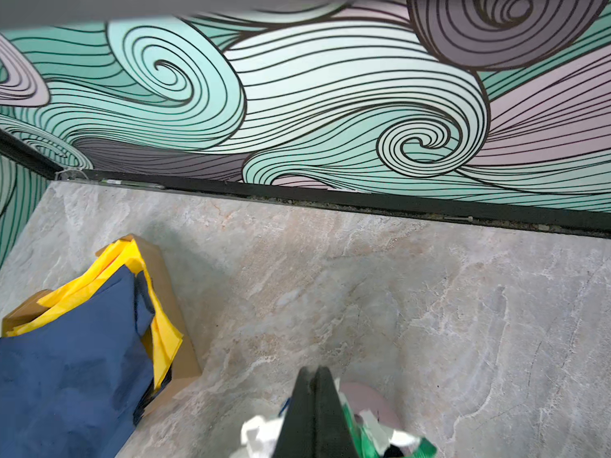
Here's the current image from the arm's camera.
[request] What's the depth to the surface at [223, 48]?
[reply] roughly 268 millimeters
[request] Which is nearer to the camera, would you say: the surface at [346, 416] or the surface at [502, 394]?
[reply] the surface at [346, 416]
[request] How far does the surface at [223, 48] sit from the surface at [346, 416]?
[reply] roughly 301 millimeters
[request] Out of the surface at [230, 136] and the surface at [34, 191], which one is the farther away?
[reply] the surface at [34, 191]
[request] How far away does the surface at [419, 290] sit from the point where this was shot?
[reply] roughly 340 millimeters
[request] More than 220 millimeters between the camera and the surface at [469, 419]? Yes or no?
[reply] yes
